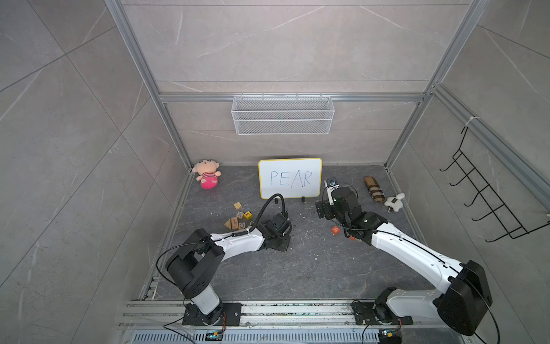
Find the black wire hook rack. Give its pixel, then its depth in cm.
(512, 226), 60.6 cm
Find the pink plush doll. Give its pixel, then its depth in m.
(206, 170), 1.118 m
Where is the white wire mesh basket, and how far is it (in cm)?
(247, 119), 95.6 cm
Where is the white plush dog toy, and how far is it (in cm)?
(395, 203), 102.6 cm
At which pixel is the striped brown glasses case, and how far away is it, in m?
(375, 191), 1.079 m
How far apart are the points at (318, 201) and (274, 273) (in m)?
0.354
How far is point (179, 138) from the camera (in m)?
1.106
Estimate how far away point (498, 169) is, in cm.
65.4
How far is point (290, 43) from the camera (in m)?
0.785
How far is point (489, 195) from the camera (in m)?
0.688
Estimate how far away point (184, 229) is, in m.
0.974
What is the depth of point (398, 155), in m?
1.195
